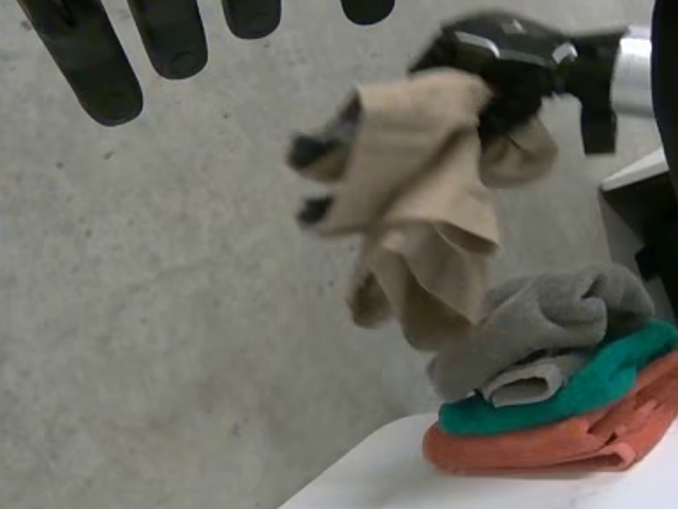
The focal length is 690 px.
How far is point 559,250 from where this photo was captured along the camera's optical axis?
4.755 feet

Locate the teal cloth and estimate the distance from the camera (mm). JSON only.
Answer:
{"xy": [596, 379], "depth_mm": 557}

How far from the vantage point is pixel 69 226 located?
0.723 metres

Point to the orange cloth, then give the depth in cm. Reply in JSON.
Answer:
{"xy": [567, 437], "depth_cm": 55.8}

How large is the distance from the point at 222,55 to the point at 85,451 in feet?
1.714

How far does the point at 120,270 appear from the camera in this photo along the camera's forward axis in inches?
29.55

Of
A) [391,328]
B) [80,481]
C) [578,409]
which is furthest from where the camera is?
[391,328]

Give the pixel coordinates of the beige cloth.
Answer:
(427,203)

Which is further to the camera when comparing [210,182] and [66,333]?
[210,182]

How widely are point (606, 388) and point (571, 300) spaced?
79mm

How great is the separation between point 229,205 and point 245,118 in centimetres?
12.9

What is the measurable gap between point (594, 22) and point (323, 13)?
1.145 meters

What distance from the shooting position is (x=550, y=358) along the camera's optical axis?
22.44 inches

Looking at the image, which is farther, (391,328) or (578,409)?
(391,328)

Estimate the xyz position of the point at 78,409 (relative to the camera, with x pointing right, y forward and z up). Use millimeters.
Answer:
(-252, 683, -151)

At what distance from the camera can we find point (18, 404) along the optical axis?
647 mm

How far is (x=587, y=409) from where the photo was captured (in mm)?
556

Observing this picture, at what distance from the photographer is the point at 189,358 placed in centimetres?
78.1

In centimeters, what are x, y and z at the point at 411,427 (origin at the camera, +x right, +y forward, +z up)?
(9.5, 89.6, -22.7)

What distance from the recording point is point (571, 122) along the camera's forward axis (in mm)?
1619

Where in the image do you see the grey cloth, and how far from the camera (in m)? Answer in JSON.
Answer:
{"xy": [550, 317], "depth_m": 0.573}
